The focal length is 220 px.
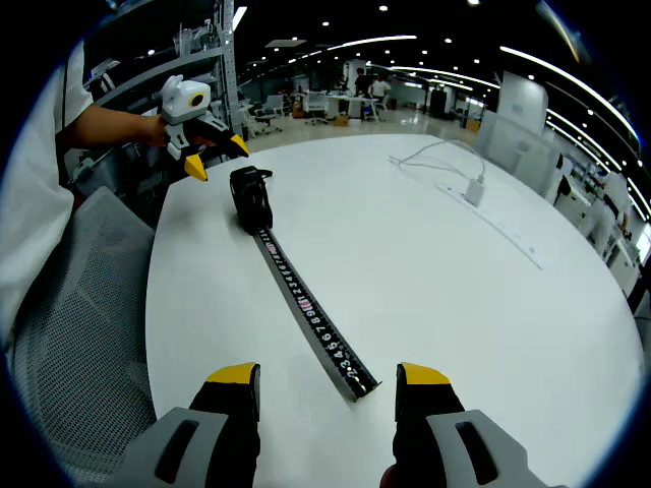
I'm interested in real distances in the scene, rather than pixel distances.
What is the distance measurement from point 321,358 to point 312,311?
0.153 feet

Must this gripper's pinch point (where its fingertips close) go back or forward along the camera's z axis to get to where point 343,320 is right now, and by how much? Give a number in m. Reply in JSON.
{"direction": "forward", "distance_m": 0.075}

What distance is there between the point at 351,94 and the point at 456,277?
17.217 feet

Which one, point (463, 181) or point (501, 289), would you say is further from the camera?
point (463, 181)

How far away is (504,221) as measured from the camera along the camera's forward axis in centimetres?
31.9

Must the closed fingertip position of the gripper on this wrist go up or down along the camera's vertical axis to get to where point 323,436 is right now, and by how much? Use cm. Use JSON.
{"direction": "down", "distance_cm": 7.7}

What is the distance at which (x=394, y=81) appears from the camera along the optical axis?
12.874 ft

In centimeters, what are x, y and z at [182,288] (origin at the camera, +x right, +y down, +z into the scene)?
(-18.0, 3.7, 22.2)

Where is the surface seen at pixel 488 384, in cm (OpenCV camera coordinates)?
(15.7, 12.4, 13.9)

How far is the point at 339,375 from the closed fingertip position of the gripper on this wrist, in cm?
5.3

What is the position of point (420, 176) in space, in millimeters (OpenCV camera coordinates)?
(206, -182, 424)

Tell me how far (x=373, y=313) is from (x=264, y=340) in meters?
0.108

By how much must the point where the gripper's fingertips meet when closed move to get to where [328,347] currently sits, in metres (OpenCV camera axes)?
(-0.004, 0.015, 0.050)

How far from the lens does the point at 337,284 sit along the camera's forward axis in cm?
23.0

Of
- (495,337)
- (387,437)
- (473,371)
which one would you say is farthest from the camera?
(495,337)

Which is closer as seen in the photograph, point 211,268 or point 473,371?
point 473,371

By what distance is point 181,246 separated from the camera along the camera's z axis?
279mm

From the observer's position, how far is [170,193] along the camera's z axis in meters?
0.438

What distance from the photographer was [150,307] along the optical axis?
202 mm

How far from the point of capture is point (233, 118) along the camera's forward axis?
0.868 m

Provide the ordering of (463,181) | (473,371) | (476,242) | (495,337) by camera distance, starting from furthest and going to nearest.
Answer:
(463,181)
(476,242)
(495,337)
(473,371)

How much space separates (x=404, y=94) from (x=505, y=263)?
19.617 ft

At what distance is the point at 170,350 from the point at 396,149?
675mm

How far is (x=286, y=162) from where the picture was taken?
1.598 feet

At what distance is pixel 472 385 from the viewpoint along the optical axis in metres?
0.142

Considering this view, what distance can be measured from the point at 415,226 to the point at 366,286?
0.136 meters

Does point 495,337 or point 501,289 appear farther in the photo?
point 501,289
